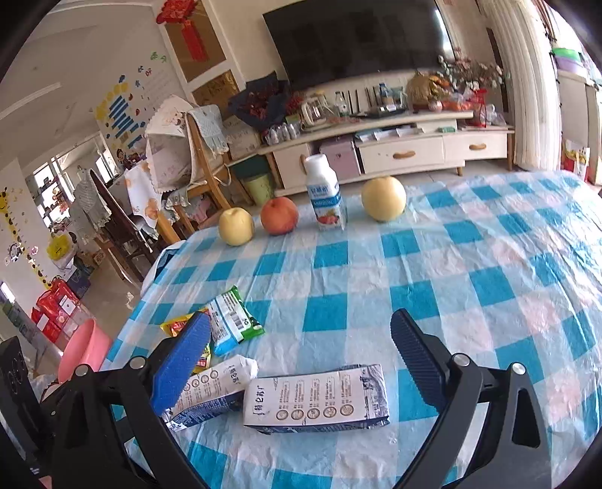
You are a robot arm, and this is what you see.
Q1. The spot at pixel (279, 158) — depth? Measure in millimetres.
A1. Looks like 1434 millimetres.

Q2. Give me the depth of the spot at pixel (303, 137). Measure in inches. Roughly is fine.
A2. That's 52 inches.

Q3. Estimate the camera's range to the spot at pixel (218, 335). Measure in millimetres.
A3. It's about 278 millimetres away.

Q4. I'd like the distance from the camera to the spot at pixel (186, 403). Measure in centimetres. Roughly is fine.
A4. The depth is 20 centimetres.

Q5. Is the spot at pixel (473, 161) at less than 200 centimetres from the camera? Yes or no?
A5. Yes.

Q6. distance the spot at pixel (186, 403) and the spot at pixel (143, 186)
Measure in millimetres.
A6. About 1480 millimetres.

